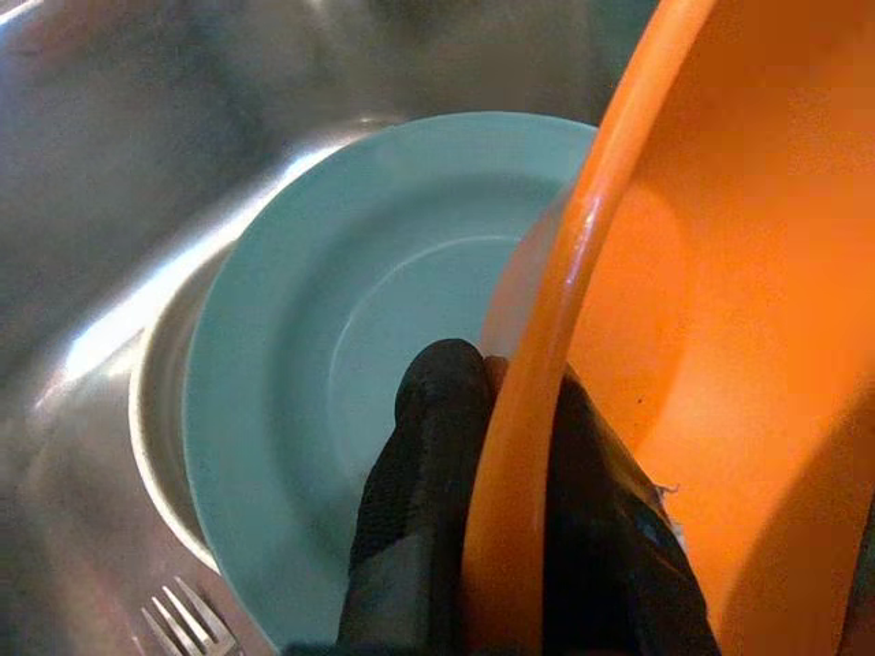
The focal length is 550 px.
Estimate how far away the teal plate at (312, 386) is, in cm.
21.1
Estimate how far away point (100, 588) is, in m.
0.231
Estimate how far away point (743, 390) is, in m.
0.161
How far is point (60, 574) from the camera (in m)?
0.234
